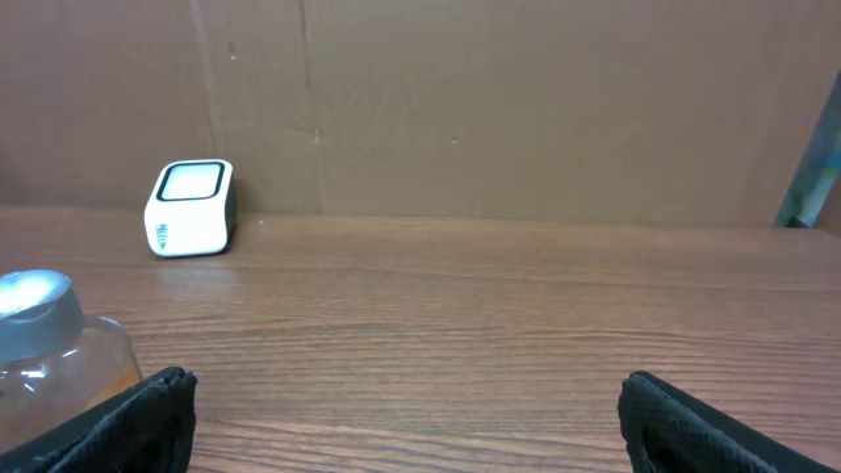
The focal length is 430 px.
Q1. Is the silver cap left or right of the robot hand?
(1) right
(2) left
A1. 2

Q2. Does the TCP fall short of the silver cap after 40 mm along its heading?
(1) No
(2) Yes
A2. 2

